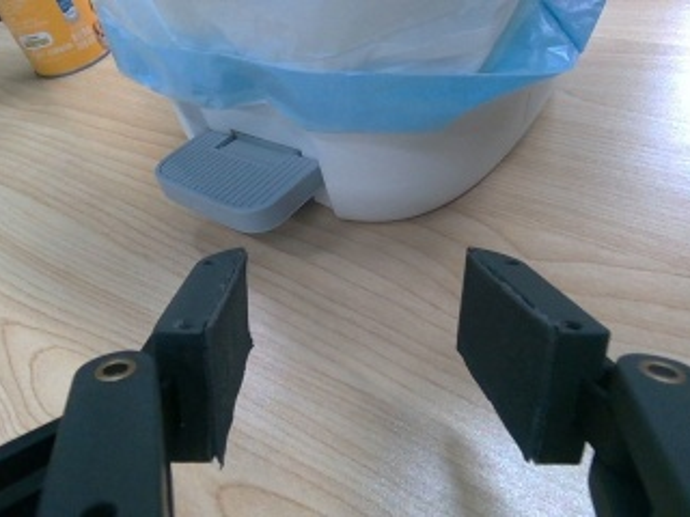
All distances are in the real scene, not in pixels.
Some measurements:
Estimate the distance that separates pixel (270, 481) and pixel (91, 108).
Approximately 28.8 cm.
From where the camera stands, is the bin at (419, 162) or pixel (91, 108) closer?
The bin at (419, 162).
Estimate the real-world distance between pixel (596, 177) and the bin at (419, 162).
Approximately 7.8 cm.
Is pixel (596, 177) nearer the camera than pixel (330, 343), or is it the reverse?
Pixel (330, 343).
From where this photo was taken, how far away is pixel (270, 481)?
Approximately 13.0 cm.
pixel (115, 278) vs pixel (503, 319), which is further away
Pixel (115, 278).
